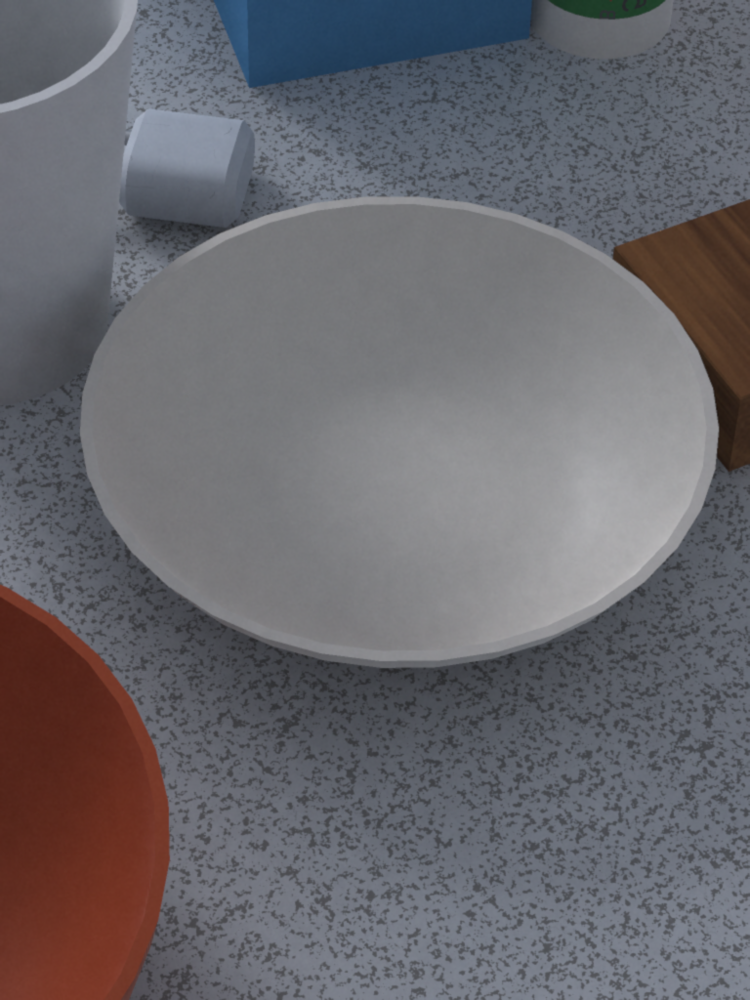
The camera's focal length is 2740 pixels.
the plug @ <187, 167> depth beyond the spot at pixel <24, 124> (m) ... 0.12
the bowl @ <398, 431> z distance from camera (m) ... 0.71
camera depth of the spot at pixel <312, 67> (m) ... 0.81
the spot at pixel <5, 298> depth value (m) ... 0.69
